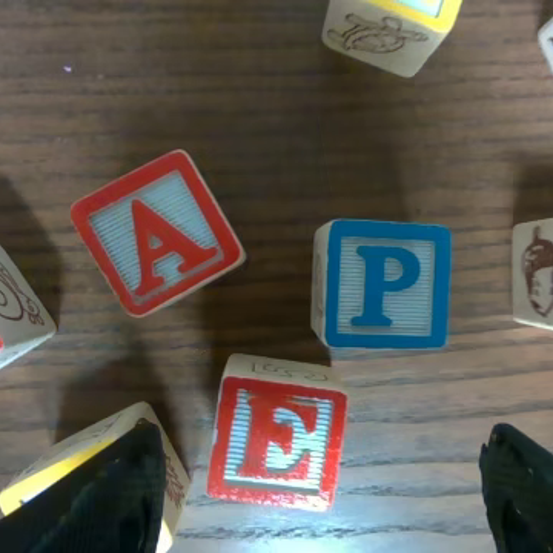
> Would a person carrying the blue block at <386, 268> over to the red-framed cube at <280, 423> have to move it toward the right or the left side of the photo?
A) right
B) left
B
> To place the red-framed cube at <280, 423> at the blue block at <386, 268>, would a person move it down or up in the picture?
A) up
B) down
A
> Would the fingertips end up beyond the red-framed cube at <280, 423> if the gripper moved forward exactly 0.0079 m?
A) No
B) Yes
A
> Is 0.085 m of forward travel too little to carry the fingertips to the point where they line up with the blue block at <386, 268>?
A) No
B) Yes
A
